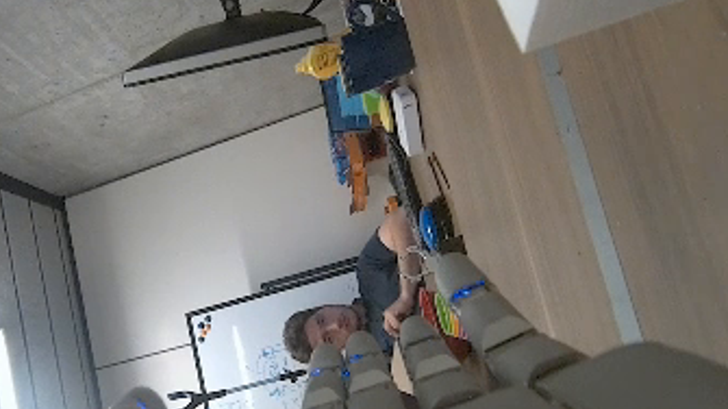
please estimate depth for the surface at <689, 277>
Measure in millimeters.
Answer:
Estimated at 212 millimeters.
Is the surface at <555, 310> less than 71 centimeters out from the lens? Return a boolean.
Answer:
True
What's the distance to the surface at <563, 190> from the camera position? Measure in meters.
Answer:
It's 0.298 meters away.
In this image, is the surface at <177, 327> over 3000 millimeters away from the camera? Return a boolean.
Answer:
False
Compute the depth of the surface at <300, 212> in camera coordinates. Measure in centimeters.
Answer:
Around 234.8 centimeters.
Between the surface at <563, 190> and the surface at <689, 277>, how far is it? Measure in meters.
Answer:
It's about 0.093 meters.
